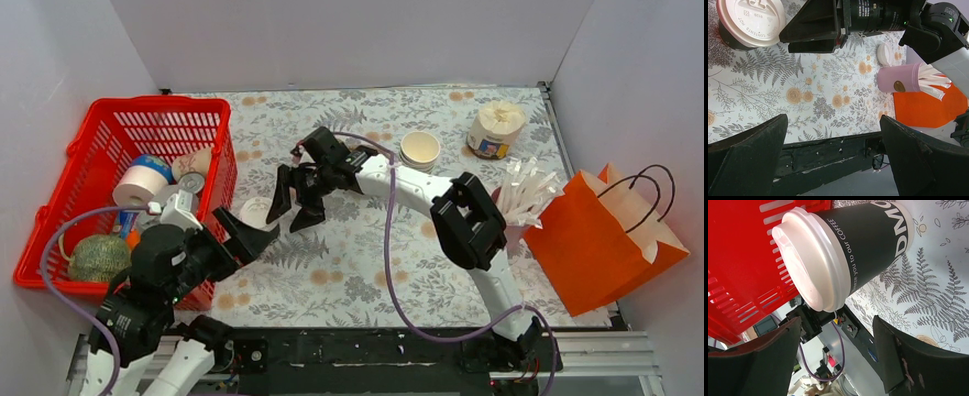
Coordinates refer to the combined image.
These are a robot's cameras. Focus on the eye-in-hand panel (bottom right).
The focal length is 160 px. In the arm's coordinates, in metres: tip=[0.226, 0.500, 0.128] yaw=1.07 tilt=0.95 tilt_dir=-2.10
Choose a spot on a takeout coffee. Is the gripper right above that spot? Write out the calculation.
Takeout coffee: at (846, 257)
Going straight down, the gripper lands at: (910, 276)
Offset right in the image ≈ -0.004 m
Offset up in the image ≈ 0.062 m
Image right, in the arm's axes = (cos(yaw), sin(yaw)) = (cos(1.07), sin(1.07)) = (0.480, 0.877)
Image up, in the arm's axes = (-sin(yaw), cos(yaw)) = (-0.877, 0.480)
Move = offset right × image right + offset up × image up = -0.004 × (0.480, 0.877) + 0.062 × (-0.877, 0.480) = (-0.056, 0.026) m
Goal = tip + move = (0.226, 0.500) + (-0.056, 0.026) = (0.170, 0.526) m
Distance to move = √((-0.056)² + 0.026²) = 0.062 m
Lined up (within 0.02 m)? 0.062 ≥ 0.02, so no
